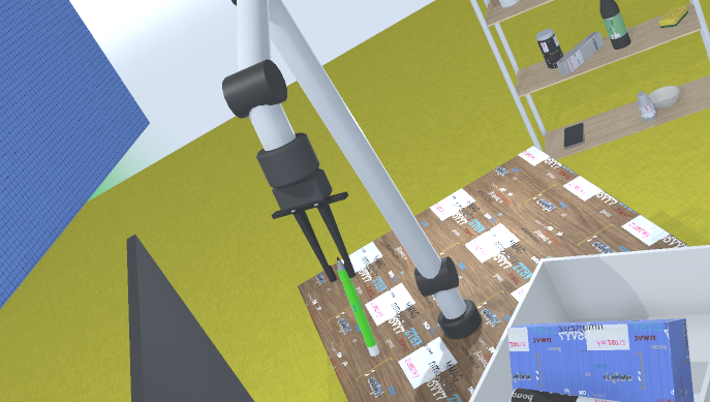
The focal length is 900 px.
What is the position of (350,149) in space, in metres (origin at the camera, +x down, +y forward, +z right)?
(-0.074, 1.291, -0.006)

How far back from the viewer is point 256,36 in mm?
1074

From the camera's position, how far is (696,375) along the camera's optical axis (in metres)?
1.16

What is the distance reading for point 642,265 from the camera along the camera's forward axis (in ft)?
4.10

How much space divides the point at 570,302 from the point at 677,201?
138.3 cm

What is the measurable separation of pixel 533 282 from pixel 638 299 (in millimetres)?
152

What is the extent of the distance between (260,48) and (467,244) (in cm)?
77.7

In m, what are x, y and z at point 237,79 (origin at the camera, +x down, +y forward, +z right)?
(-0.139, 1.033, -0.135)

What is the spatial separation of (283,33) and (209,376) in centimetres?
76.9

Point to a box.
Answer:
(612, 373)

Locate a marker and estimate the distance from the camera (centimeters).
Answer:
(358, 309), 112.0 centimeters

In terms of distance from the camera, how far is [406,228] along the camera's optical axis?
1377mm

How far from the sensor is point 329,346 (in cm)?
164.9

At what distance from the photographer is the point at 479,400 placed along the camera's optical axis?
1.16m

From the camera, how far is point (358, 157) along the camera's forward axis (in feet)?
4.26

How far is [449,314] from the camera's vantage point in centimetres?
147.1
